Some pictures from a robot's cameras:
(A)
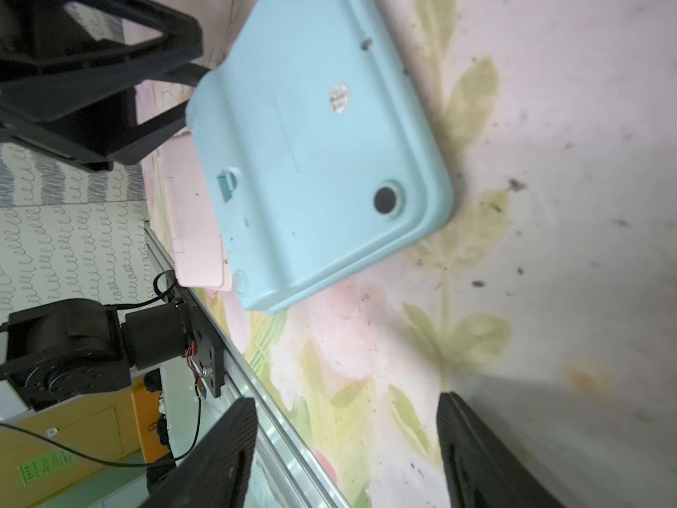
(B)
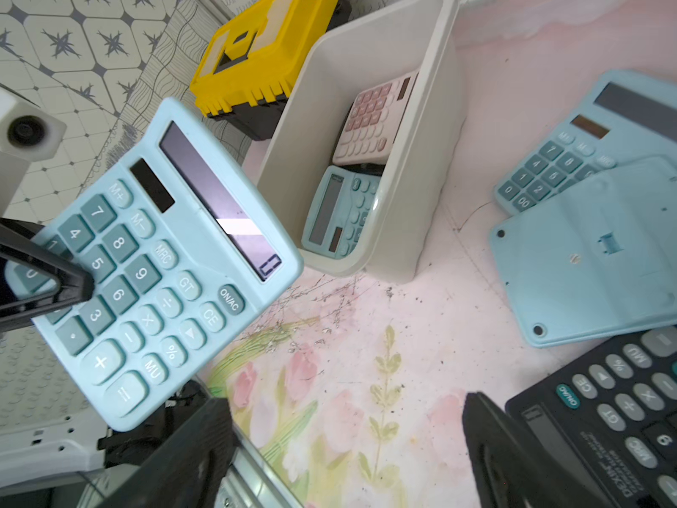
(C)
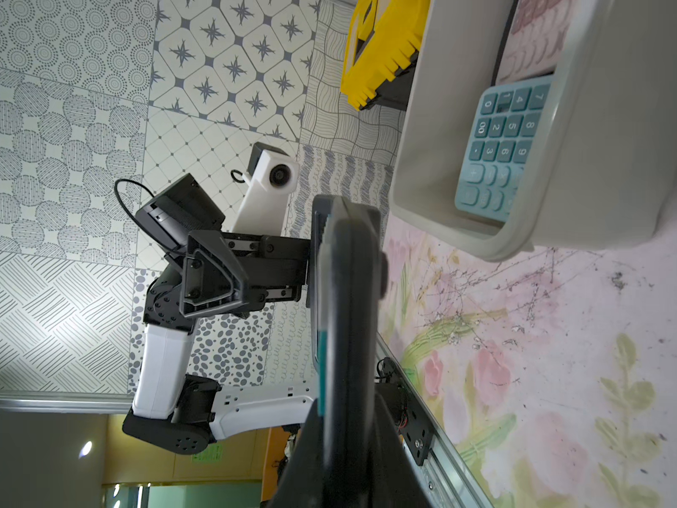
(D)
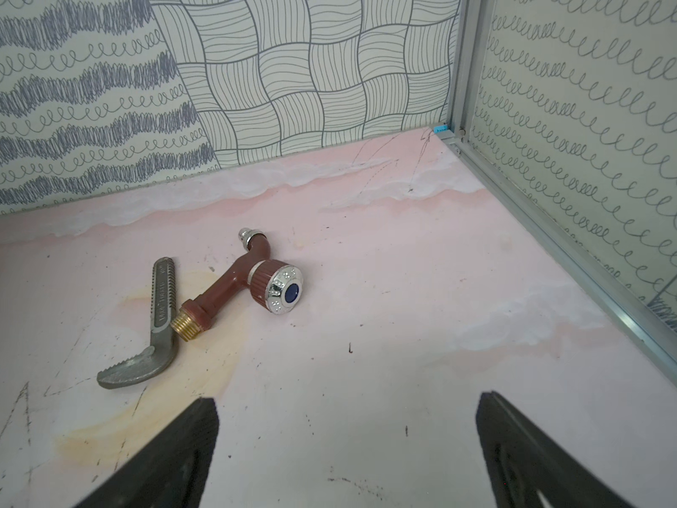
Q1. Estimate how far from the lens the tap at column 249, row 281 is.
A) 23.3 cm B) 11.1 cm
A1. A)

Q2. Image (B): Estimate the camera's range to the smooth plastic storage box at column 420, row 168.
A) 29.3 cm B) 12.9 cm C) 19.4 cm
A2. A)

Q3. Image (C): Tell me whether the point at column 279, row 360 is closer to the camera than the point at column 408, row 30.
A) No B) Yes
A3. A)

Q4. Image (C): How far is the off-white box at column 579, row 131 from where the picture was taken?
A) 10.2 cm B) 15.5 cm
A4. B)

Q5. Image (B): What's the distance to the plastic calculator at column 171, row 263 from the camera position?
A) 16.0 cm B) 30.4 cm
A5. A)

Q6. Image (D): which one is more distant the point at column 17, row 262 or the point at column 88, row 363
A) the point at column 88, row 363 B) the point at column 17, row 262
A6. B)

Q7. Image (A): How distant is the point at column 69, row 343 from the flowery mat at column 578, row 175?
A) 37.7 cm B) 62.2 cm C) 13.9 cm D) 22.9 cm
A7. A)

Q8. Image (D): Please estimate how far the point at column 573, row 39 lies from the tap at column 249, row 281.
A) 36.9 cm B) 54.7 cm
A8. A)

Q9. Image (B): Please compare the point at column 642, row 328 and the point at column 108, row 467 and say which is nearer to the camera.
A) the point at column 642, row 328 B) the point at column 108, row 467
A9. A)

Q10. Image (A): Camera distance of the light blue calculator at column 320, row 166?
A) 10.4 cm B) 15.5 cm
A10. A)

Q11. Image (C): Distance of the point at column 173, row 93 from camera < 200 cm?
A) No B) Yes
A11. B)

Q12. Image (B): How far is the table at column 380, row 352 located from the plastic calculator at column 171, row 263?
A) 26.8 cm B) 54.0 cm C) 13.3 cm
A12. A)

